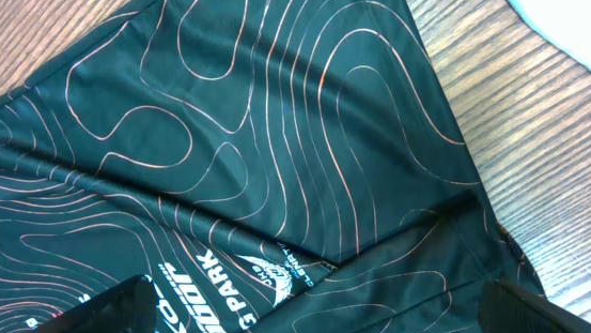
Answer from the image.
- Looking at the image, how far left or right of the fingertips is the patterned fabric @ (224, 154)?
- 60 millimetres to the left
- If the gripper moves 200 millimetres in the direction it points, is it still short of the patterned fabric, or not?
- no
